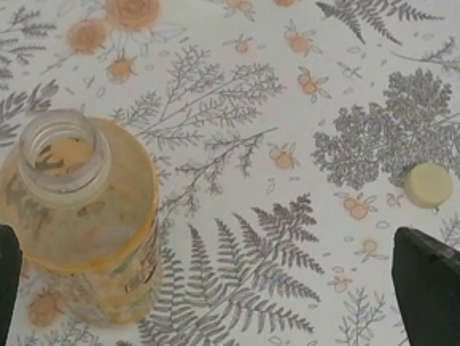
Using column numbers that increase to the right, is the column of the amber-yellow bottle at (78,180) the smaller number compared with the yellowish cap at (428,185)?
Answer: Yes.
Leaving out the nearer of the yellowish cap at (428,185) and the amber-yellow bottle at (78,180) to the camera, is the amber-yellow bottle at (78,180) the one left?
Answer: No.
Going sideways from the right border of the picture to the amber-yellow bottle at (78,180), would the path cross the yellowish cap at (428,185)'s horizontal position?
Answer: Yes.
